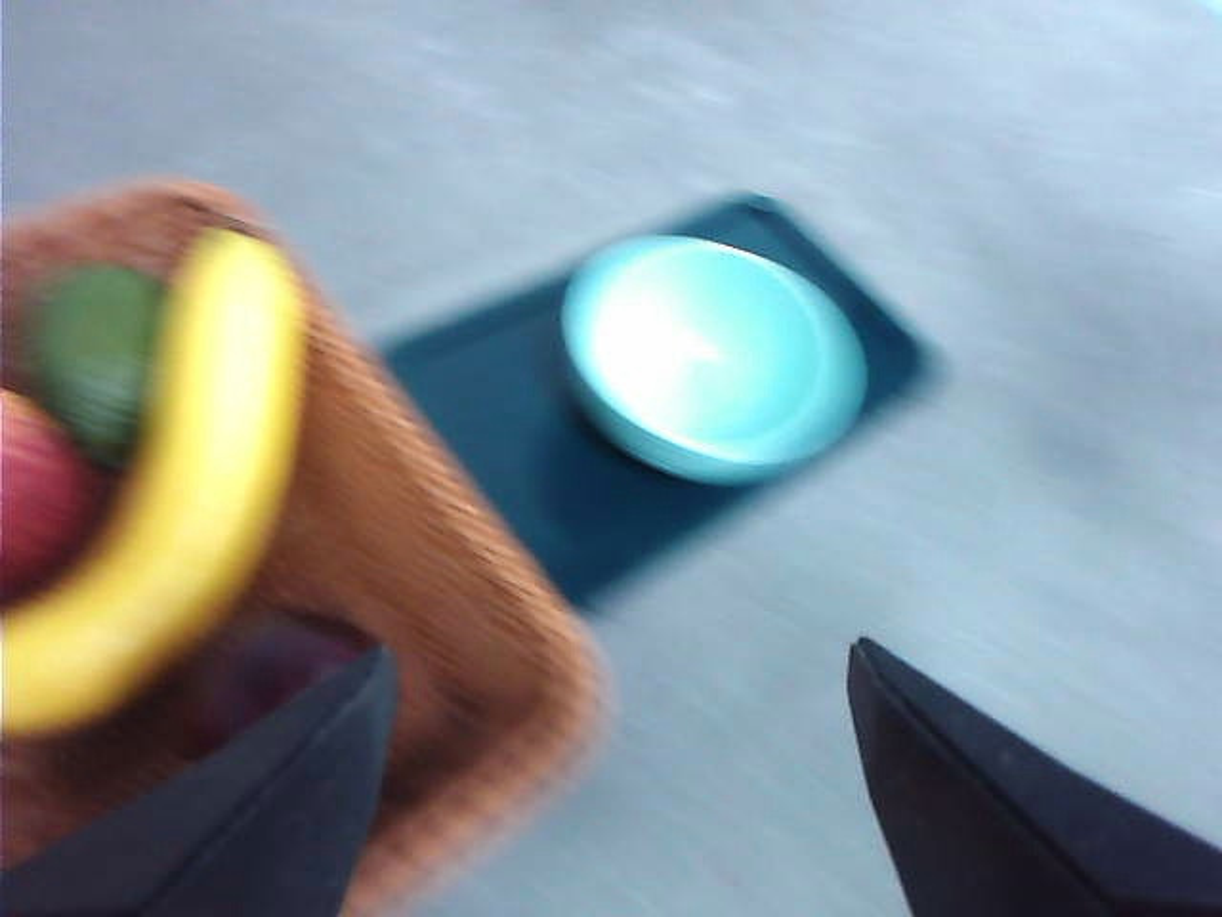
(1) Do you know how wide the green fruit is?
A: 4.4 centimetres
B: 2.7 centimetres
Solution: A
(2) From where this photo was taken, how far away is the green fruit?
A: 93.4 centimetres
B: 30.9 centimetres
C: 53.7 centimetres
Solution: B
